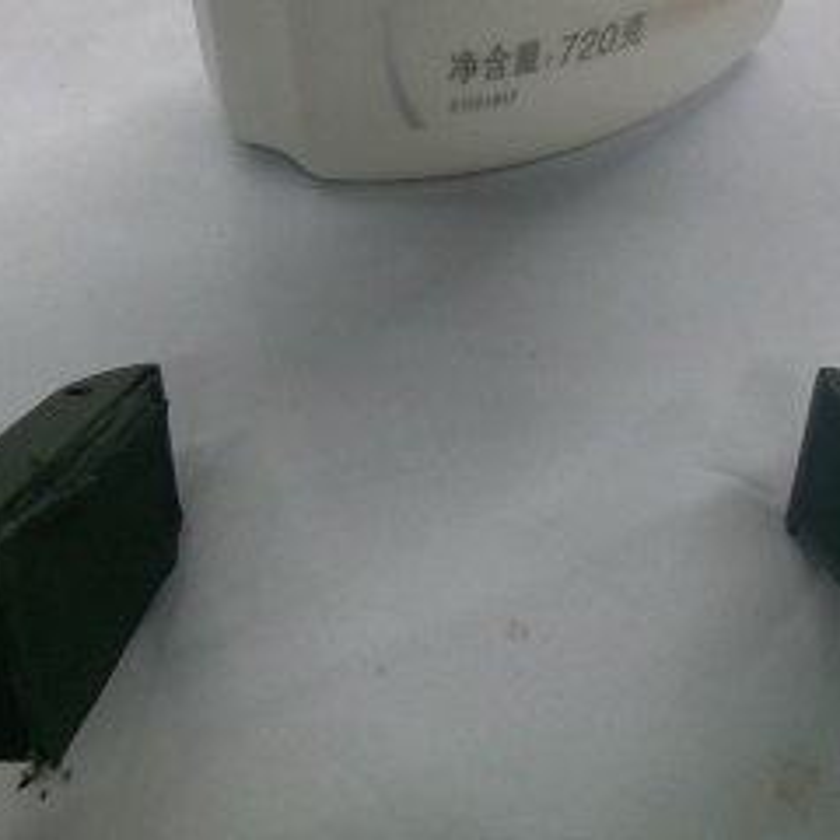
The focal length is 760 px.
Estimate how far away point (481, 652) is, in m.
0.096
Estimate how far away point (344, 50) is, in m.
0.099
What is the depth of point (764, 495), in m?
0.104
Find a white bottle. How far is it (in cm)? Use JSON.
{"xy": [390, 89], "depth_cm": 10.4}
